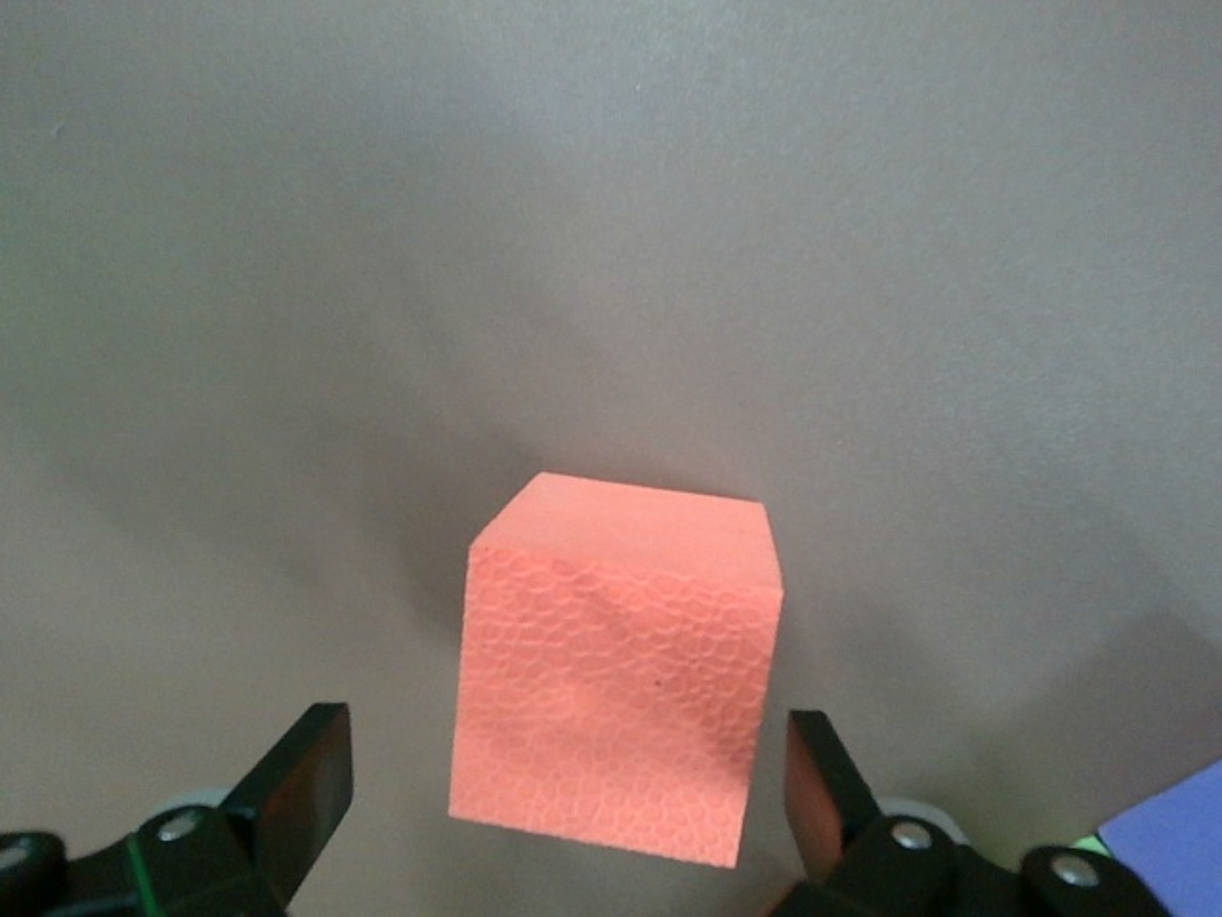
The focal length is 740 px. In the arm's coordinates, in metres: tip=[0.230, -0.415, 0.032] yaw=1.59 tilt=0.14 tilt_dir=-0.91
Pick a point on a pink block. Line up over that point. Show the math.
Pink block: at (621, 616)
Going straight down, the gripper lands at: (570, 746)
Offset right in the picture ≈ 0.015 m
Offset up in the picture ≈ 0.040 m
Picture right, in the arm's axes = (cos(yaw), sin(yaw)) = (cos(1.59), sin(1.59)) = (-0.019, 1.000)
Picture up, in the arm's axes = (-sin(yaw), cos(yaw)) = (-1.000, -0.019)
Move = offset right × picture right + offset up × picture up = 0.015 × (-0.019, 1.000) + 0.040 × (-1.000, -0.019) = (-0.040, 0.014) m
New position = tip + move = (0.230, -0.415) + (-0.040, 0.014) = (0.190, -0.401) m
Distance to move = √((-0.040)² + 0.014²) = 0.042 m
Lined up already (within 0.02 m)? 0.042 ≥ 0.02, so no
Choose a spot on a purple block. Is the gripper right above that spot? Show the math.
Purple block: at (1169, 839)
Going straight down, the gripper lands at: (570, 746)
Offset right in the picture ≈ 0.146 m
Offset up in the picture ≈ -0.040 m
Picture right, in the arm's axes = (cos(yaw), sin(yaw)) = (cos(1.59), sin(1.59)) = (-0.019, 1.000)
Picture up, in the arm's axes = (-sin(yaw), cos(yaw)) = (-1.000, -0.019)
Move = offset right × picture right + offset up × picture up = 0.146 × (-0.019, 1.000) + (-0.040) × (-1.000, -0.019) = (0.037, 0.147) m
New position = tip + move = (0.230, -0.415) + (0.037, 0.147) = (0.267, -0.268) m
Distance to move = √(0.037² + 0.147²) = 0.152 m
Lined up (within 0.02 m)? 0.152 ≥ 0.02, so no
